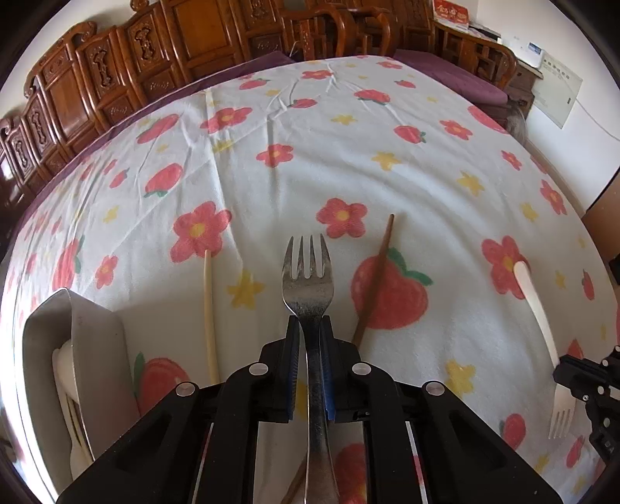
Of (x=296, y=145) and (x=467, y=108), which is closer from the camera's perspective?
(x=296, y=145)

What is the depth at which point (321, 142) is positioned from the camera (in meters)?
0.20

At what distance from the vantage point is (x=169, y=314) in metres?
0.14

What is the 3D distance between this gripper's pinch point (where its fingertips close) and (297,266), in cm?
3.7

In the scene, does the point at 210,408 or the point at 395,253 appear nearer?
the point at 210,408

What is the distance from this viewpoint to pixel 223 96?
0.29 metres

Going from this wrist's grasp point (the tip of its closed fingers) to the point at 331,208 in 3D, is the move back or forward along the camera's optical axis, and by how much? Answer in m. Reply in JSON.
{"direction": "forward", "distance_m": 0.037}

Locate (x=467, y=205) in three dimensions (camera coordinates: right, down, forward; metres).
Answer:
(0.131, -0.048, 0.162)

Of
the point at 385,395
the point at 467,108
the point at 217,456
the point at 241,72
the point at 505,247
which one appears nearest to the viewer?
the point at 217,456

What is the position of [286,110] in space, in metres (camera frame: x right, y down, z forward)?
(-0.027, -0.182, 0.241)

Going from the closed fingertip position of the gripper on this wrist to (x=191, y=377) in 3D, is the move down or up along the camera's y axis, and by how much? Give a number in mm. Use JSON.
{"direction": "down", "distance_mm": 35}

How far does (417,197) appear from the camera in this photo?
168mm

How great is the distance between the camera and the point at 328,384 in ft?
0.25

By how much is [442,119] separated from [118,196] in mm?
407

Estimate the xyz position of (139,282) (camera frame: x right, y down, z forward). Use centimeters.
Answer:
(-13.4, 1.4, 15.3)

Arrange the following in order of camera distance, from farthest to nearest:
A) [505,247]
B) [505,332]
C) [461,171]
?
[461,171]
[505,247]
[505,332]

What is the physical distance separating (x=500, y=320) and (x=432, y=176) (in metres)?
0.13

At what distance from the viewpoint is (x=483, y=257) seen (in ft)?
0.46

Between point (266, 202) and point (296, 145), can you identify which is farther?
point (296, 145)

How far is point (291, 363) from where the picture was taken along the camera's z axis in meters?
0.09

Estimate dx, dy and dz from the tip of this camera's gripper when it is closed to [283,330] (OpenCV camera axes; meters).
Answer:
(-0.015, 0.003, 0.001)

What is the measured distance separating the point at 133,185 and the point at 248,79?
0.892ft

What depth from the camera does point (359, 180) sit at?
17.9 centimetres

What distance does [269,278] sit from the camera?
0.15 m

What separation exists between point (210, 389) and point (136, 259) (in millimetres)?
152

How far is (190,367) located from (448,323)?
16.1cm
